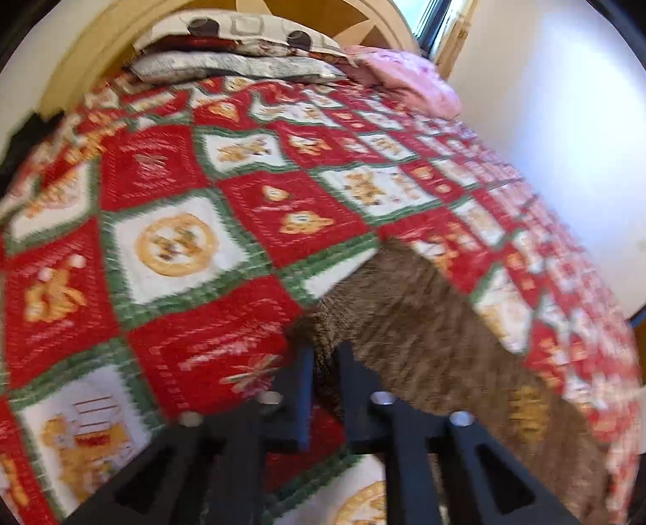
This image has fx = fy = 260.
Prompt: What's the distance from my viewpoint to the spot at pixel 249,302? Use mm.
Response: 129 mm

Prompt: Say the depth of the spot at pixel 425,123. Use mm.
Response: 615 mm

Prompt: depth of the spot at pixel 395,108
Use mm.
Response: 605 mm

Prompt: How far is the spot at pixel 344,442 from me, looking through this camera? Use mm.
Response: 97 mm

Prompt: distance from camera to the spot at pixel 443,368? Use mm.
Response: 141 mm

Prompt: Which is closer to the camera if you compare the spot at pixel 344,485 and the spot at pixel 364,90?
Response: The spot at pixel 344,485

